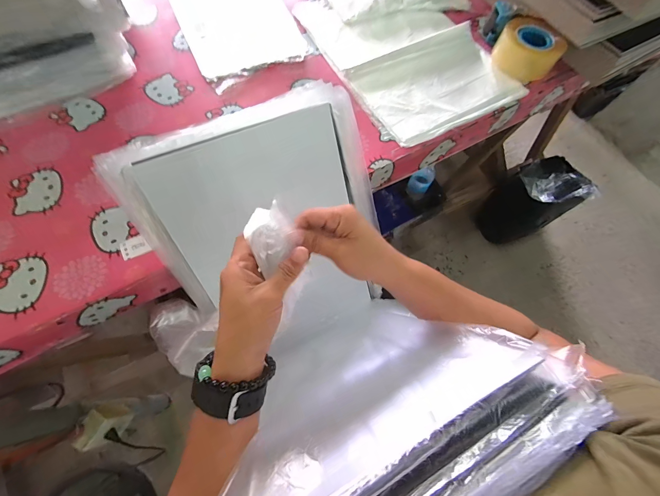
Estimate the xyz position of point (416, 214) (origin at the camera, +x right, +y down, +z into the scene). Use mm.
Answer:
(333, -130, 1132)

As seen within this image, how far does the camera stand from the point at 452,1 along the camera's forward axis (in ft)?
2.294

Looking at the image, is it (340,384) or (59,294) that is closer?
(340,384)

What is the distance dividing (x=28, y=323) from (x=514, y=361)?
0.568m

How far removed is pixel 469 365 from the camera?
0.238m

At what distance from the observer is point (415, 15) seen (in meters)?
0.667

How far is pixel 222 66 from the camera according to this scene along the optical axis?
0.579m

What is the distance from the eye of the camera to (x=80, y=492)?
94.4 centimetres

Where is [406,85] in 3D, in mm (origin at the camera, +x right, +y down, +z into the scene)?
(156, -331, 596)

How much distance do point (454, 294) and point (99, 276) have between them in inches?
18.69

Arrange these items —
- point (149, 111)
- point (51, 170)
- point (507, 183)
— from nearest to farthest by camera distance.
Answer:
point (51, 170) → point (149, 111) → point (507, 183)

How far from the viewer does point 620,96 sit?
1.585 meters

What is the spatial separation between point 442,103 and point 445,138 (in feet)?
0.243

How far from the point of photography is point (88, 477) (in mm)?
967

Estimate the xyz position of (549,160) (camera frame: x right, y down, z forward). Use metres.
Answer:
(0.902, -0.358, 1.203)

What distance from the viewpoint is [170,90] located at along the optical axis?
1.831 ft

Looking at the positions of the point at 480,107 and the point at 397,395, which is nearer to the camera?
the point at 397,395

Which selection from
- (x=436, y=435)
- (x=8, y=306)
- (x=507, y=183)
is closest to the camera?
(x=436, y=435)

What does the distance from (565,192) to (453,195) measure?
439 mm

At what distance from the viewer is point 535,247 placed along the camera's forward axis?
1389 mm

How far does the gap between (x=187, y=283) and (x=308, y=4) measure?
2.248 feet

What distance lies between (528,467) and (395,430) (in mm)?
84

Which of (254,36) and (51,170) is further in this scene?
(254,36)
